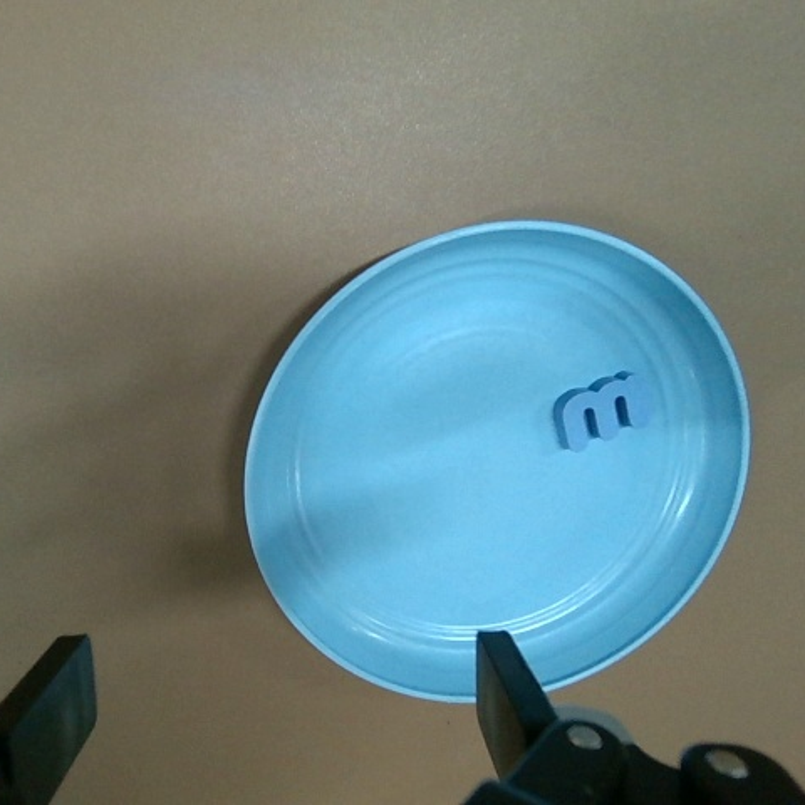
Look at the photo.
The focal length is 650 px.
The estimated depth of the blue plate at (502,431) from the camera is 0.264 m.
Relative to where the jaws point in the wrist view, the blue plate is 0.037 m up.
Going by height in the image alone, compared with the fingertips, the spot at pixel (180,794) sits lower.
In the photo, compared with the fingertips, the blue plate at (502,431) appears higher.
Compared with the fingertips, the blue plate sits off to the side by 0.082 m right.
